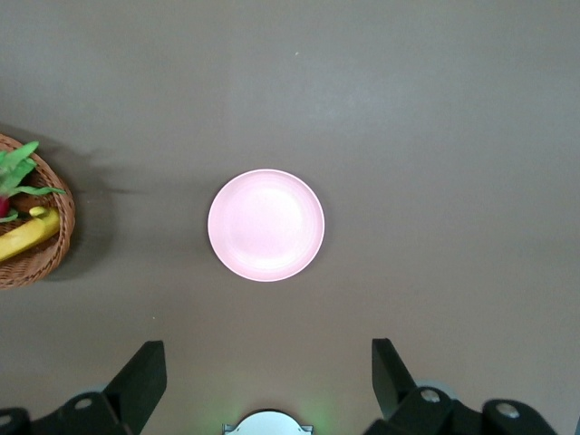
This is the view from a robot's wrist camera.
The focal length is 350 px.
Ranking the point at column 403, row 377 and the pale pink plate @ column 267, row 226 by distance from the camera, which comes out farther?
That's the pale pink plate @ column 267, row 226.
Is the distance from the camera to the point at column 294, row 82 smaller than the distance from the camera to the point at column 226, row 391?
Yep
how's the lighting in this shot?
it's fairly even and a bit dim, with soft shadows and a bright glare on the plate.
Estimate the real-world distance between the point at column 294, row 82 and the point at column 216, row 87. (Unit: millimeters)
Around 128 millimeters.
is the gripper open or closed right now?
it looks wide open
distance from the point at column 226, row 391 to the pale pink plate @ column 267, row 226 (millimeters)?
It's about 350 millimeters.
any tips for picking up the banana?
grip it gently around the middle so it doesn't get squashed, and watch out for the basket's rim.
